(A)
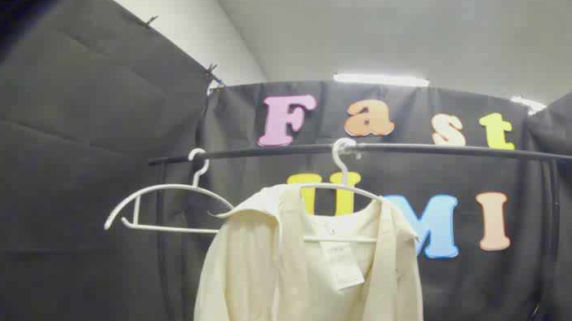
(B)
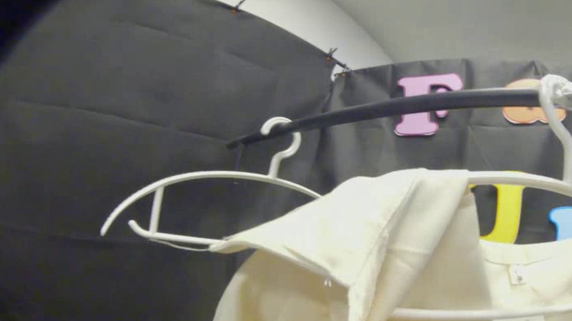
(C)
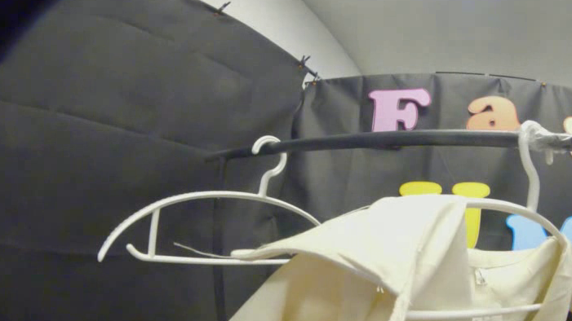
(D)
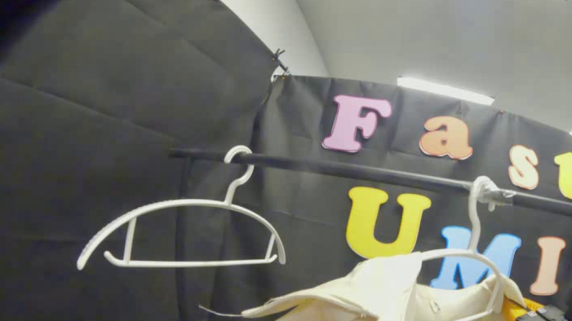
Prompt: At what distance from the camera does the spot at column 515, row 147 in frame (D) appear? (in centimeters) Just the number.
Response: 74.9

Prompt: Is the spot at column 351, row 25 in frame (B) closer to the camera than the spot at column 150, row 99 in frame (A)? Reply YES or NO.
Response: NO

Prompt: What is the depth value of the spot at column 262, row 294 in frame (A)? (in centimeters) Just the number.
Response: 32.6

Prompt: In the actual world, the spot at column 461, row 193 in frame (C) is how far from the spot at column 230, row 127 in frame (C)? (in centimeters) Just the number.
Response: 87.1

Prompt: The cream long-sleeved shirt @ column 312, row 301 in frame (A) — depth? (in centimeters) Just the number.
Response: 37.4

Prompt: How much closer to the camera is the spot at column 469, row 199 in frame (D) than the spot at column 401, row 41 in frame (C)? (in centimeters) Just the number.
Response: 207.7

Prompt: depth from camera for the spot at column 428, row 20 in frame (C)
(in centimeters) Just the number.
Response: 190.8

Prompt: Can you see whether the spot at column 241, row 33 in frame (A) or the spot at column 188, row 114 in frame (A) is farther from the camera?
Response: spot at column 241, row 33 in frame (A)

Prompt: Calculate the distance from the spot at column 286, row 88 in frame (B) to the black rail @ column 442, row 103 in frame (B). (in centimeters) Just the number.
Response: 95.8

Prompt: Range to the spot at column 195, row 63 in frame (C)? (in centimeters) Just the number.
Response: 87.9

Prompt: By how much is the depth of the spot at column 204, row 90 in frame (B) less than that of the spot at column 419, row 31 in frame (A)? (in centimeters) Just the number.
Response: 130.0

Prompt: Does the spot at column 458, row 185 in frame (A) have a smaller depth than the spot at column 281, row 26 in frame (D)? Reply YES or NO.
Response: YES

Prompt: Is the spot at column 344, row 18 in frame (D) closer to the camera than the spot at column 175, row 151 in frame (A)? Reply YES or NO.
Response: NO

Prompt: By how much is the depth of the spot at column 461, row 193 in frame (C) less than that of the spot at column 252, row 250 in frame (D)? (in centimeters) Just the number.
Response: 22.4

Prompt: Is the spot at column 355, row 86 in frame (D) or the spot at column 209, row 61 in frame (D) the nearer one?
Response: spot at column 209, row 61 in frame (D)

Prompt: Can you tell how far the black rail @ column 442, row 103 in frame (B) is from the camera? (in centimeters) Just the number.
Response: 19.5

